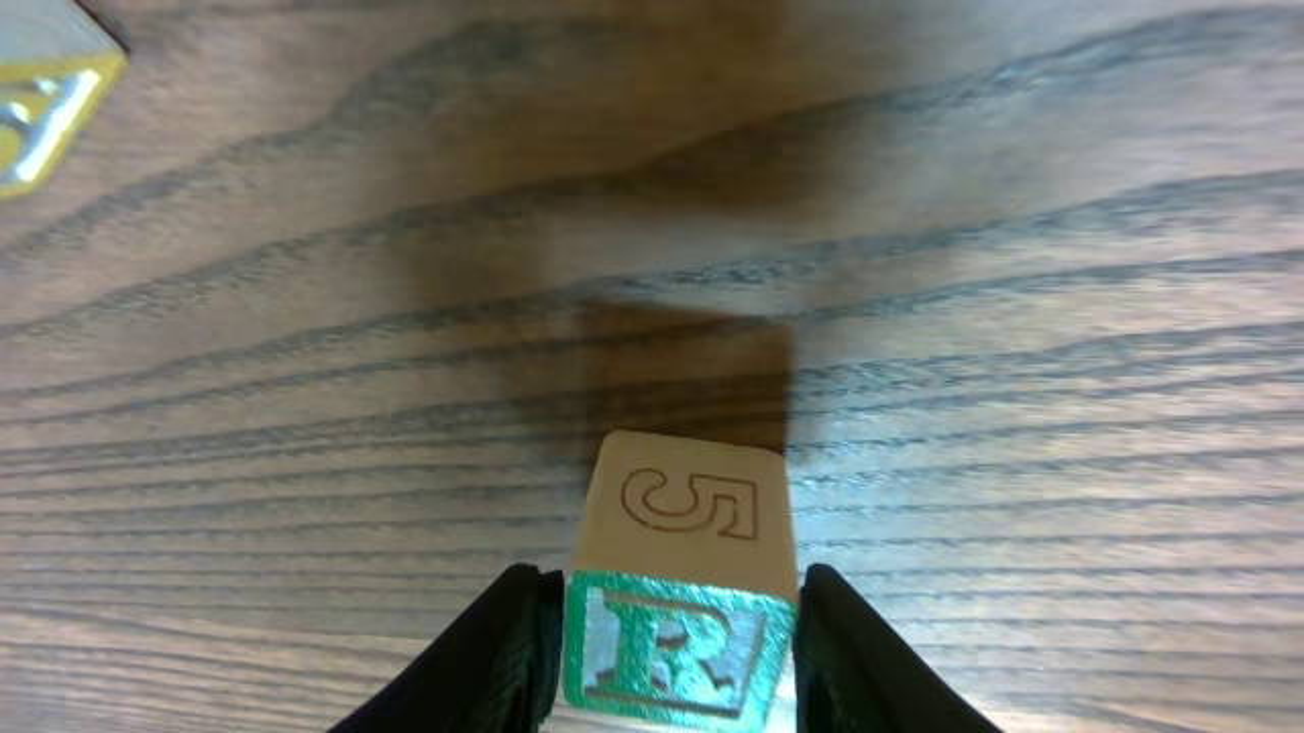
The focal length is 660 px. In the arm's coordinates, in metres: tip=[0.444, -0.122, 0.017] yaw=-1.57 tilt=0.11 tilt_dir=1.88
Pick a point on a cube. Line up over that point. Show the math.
Cube: at (681, 593)
Going straight down, the gripper lands at: (648, 602)
Gap right in the image: about 0.005 m
Gap up in the image: about 0.011 m
Image right, in the arm's axes = (cos(yaw), sin(yaw)) = (cos(-1.57), sin(-1.57)) = (0.001, -1.000)
Image up, in the arm's axes = (-sin(yaw), cos(yaw)) = (1.000, 0.001)
Move = gap right * image right + gap up * image up = 0.005 * (0.001, -1.000) + 0.011 * (1.000, 0.001) = (0.011, -0.005) m
New position = tip + move = (0.444, -0.122) + (0.011, -0.005) = (0.455, -0.127) m
Distance to move = sqrt(0.011^2 + (-0.005)^2) = 0.012 m
Lined up before moving (within 0.02 m)? 0.012 < 0.02, so yes
